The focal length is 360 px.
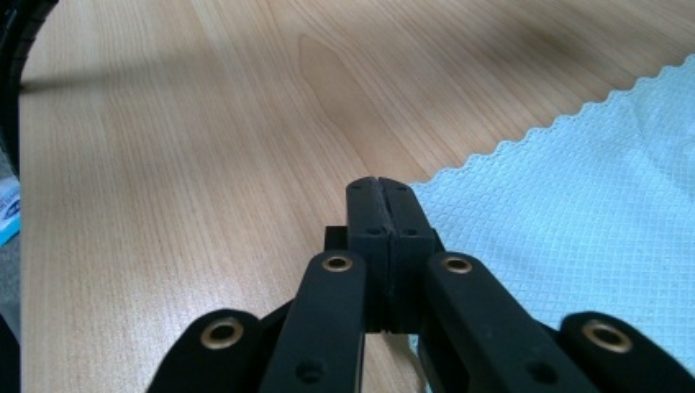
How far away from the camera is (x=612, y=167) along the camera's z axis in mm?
151

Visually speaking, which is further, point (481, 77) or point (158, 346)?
point (481, 77)

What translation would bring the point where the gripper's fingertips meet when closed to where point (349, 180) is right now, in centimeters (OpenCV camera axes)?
(-0.8, -1.3, 3.3)

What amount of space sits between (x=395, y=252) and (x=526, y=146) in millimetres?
111

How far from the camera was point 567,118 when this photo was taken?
16.6 centimetres

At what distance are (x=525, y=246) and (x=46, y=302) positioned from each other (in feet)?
0.549

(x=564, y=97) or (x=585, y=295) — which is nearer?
(x=585, y=295)

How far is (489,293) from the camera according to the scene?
0.063 meters

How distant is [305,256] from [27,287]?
0.095m

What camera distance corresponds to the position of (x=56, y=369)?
10.7 centimetres

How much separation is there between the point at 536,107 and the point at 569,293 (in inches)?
3.60

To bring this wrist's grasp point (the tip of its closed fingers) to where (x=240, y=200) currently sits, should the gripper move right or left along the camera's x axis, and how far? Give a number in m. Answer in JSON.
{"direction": "left", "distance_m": 0.051}

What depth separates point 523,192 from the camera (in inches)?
5.67

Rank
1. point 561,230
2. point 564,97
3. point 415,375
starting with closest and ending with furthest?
point 415,375, point 561,230, point 564,97

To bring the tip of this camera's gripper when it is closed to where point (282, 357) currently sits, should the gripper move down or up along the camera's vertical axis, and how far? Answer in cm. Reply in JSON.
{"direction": "down", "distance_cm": 1.6}

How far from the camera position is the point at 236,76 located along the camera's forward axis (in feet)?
0.582

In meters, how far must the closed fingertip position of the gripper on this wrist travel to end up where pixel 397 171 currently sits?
0.042

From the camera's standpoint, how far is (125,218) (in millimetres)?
134

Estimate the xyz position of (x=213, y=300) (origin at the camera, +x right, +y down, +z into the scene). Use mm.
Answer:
(-44, 35, 119)

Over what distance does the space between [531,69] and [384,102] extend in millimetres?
83

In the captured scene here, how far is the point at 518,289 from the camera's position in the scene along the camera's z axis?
123mm

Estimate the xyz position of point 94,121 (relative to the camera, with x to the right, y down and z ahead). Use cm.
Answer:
(-11.4, -3.4, 16.0)

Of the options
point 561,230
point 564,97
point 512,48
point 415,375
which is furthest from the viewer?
point 512,48

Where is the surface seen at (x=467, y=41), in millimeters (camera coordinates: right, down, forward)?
(67, -86, 196)

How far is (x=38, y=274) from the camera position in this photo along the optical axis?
0.402 feet

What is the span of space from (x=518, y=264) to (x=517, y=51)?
0.126m

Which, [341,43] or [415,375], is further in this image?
[341,43]
